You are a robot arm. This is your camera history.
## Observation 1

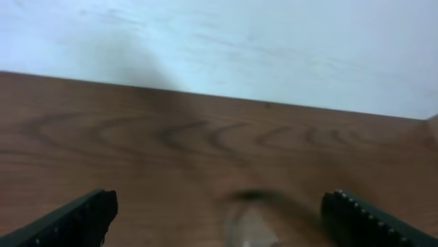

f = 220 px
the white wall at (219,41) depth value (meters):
0.36
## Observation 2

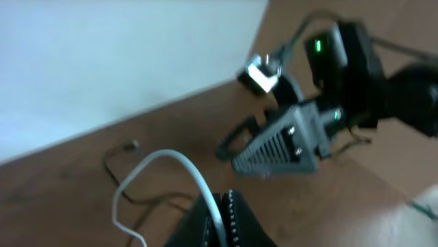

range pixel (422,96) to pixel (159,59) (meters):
0.60
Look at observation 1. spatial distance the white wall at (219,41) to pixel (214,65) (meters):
0.05
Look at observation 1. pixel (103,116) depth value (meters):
0.38
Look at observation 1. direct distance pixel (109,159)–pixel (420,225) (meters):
0.69
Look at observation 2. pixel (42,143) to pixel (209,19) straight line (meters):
0.57
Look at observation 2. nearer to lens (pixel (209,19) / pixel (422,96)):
pixel (422,96)
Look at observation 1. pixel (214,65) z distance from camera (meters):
0.40
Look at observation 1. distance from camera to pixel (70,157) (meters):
0.33
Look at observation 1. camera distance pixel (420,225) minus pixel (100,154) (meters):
0.18
